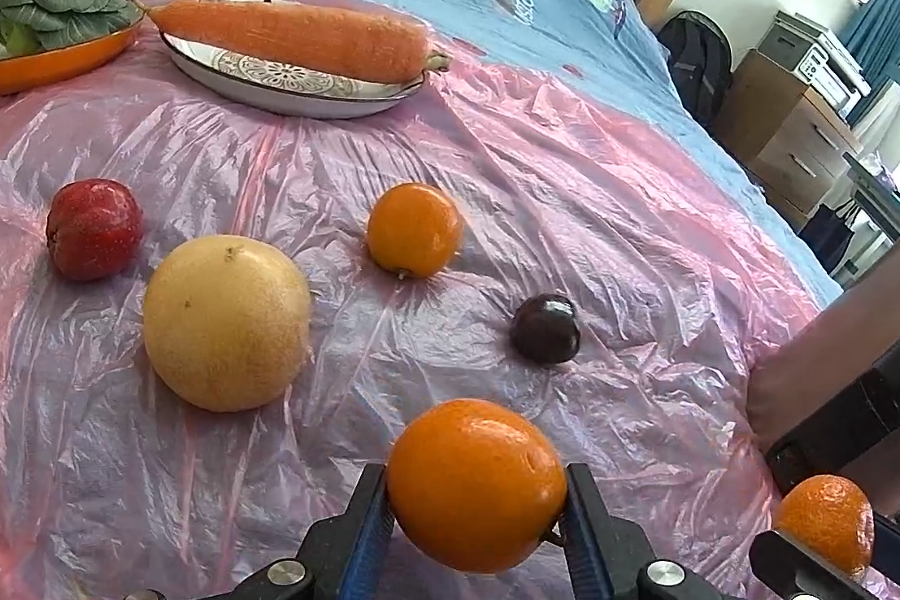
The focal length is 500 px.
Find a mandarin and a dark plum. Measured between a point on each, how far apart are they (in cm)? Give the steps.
Mandarin: pixel (828, 523), depth ≈ 12.2 cm
Dark plum: pixel (545, 328), depth ≈ 19.1 cm
Difference across the image ≈ 10.6 cm
Depth difference = 19.1 - 12.2 = 6.9 cm
Straight-line distance = √(difference across the image² + depth difference²) = √(10.6² + 6.9²) = 12.6 cm
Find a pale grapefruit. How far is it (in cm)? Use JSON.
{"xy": [227, 321], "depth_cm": 11.5}
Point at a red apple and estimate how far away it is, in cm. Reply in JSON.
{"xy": [94, 228], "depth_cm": 11.8}
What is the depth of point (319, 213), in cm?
19.4
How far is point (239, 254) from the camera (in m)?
0.121
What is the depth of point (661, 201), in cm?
35.6
